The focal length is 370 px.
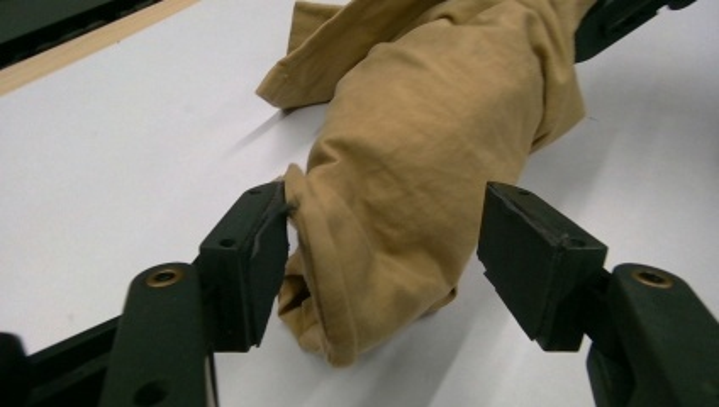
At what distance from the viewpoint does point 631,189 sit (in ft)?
0.650

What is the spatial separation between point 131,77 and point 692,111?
1.351 ft

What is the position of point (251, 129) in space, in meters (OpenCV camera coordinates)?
(-0.072, -0.049, 0.248)

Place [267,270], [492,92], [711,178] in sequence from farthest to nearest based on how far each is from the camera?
[711,178]
[492,92]
[267,270]

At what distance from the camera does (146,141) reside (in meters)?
0.246

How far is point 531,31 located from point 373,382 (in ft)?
0.504

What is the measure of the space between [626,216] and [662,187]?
3.4 cm

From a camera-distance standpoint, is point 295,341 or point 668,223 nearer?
point 295,341

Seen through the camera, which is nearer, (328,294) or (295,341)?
(328,294)

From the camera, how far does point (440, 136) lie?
4.53 inches

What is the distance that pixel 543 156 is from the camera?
21.6cm

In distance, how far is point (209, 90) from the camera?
280 mm

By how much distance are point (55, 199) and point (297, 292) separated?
181mm

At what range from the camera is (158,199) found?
213 millimetres

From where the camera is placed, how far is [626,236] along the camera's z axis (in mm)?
179

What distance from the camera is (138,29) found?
0.355 m

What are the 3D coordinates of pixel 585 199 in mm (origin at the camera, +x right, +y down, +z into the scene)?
(122, -2, 195)

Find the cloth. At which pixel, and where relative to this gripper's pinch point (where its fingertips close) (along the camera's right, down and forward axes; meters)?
(424, 153), offset (0.009, -0.021, -0.004)
